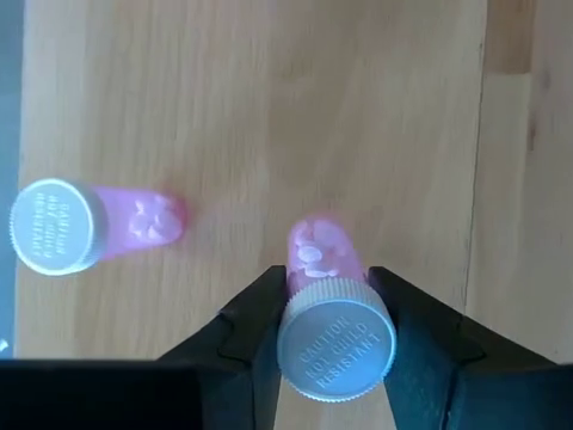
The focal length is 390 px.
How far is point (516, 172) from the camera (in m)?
0.278
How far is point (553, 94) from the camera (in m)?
0.271
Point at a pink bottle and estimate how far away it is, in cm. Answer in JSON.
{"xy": [79, 225], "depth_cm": 10.2}
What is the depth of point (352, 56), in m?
0.149
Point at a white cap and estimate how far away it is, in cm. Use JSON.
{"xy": [337, 336], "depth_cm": 7.8}
